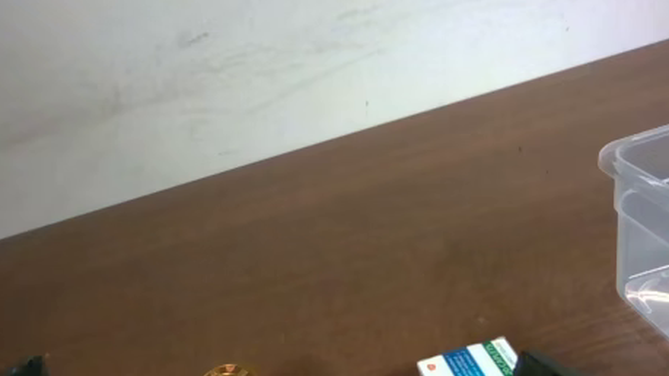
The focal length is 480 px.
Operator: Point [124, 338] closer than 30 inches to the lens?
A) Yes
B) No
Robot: A
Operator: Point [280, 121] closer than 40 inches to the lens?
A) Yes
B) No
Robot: A
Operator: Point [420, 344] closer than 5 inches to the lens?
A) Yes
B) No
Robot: B
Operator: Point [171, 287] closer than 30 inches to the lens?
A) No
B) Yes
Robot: B
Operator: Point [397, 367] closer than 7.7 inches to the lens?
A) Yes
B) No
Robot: B
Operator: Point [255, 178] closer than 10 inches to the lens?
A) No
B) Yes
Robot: A
